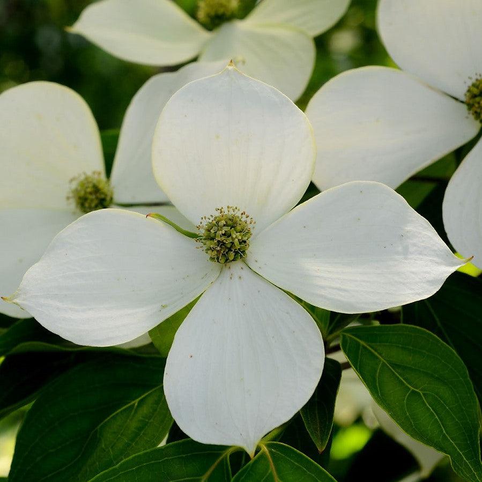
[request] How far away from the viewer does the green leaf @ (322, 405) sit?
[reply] approx. 207 millimeters
